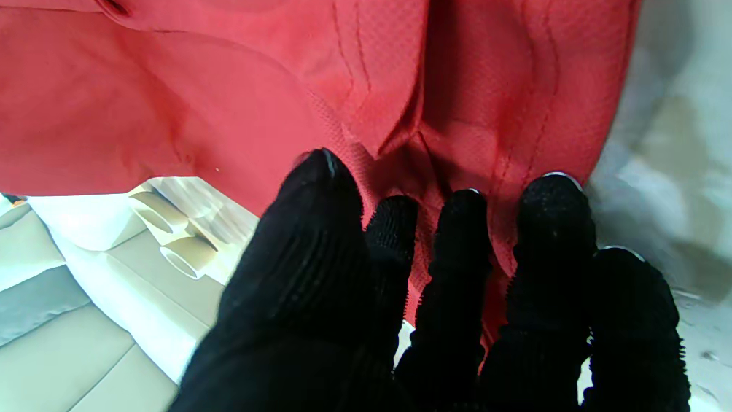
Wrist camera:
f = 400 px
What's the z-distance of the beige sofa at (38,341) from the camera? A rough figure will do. Around 673 mm.
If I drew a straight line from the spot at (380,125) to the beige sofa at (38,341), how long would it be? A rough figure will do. Around 796 mm.
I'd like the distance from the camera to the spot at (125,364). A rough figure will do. Around 627 mm.
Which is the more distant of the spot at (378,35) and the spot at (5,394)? The spot at (5,394).
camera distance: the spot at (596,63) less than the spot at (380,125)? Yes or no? Yes.
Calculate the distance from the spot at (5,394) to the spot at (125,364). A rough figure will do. Around 158 mm.
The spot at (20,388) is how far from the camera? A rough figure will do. Around 611 mm.
